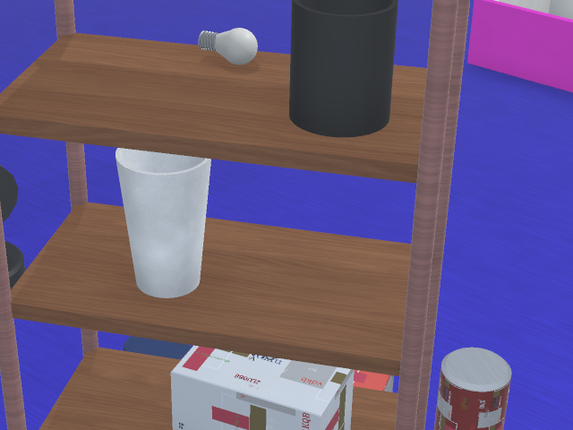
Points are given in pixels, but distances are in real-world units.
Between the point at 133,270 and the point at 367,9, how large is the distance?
270 mm

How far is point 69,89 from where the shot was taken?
0.794 m

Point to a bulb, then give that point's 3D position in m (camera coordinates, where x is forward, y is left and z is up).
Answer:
(230,45), at (0.822, 0.040, 0.121)

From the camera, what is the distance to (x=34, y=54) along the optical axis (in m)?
2.057

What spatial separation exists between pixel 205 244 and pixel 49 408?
39.9 centimetres

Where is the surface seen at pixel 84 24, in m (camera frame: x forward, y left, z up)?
(2.189, 0.384, 0.362)

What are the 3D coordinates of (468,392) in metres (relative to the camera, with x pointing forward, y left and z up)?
(1.069, -0.168, -0.164)

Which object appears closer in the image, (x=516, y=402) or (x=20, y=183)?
(x=516, y=402)

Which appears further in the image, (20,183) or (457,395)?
(20,183)

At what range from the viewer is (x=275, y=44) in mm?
2122

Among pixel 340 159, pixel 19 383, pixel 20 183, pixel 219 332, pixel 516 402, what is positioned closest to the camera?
pixel 340 159

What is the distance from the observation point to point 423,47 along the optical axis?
2121 mm

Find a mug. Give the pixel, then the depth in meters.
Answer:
[342, 65], 0.713 meters

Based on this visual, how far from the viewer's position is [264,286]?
857mm

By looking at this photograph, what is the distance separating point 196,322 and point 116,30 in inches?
56.57

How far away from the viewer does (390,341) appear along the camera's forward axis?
0.801 m

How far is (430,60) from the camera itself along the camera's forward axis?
2.191ft

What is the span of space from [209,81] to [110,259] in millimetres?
169

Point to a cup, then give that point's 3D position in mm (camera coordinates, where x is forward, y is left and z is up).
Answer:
[165,218], at (799, 84, -2)

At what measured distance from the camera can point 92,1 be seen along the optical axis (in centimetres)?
230.3
